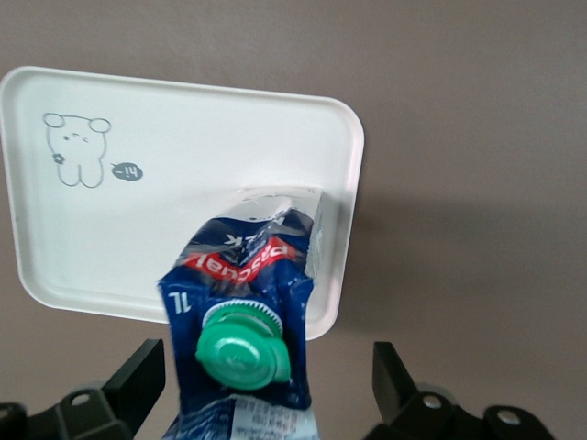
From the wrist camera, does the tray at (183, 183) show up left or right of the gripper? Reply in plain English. left
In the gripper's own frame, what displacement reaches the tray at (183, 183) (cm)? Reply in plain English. You'd move 8.8 cm to the left, 7.5 cm up and 16.4 cm forward.
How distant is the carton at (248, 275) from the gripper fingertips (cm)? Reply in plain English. Looks like 3.9 cm.
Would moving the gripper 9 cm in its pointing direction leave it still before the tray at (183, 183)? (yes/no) yes
